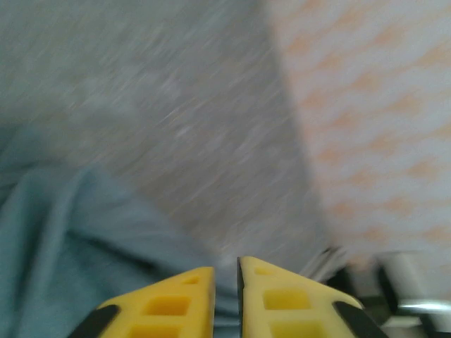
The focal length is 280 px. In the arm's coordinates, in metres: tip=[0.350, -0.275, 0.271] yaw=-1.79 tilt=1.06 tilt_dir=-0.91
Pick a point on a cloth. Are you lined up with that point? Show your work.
Cloth: at (63, 239)
Going straight down, the gripper lands at: (38, 260)
Offset right in the picture ≈ 0.021 m
Offset up in the picture ≈ 0.018 m
Picture right, in the arm's axes = (cos(yaw), sin(yaw)) = (cos(-1.79), sin(-1.79)) = (-0.217, -0.976)
Picture up, in the arm's axes = (-sin(yaw), cos(yaw)) = (0.976, -0.217)
Move = offset right · picture right + offset up · picture up = 0.021 · (-0.217, -0.976) + 0.018 · (0.976, -0.217) = (0.013, -0.024) m
Target = tip + move = (0.350, -0.275) + (0.013, -0.024) = (0.363, -0.299) m
Length of the move = √(0.013² + (-0.024)²) = 0.027 m
Lined up (within 0.02 m)? 0.027 ≥ 0.02, so no
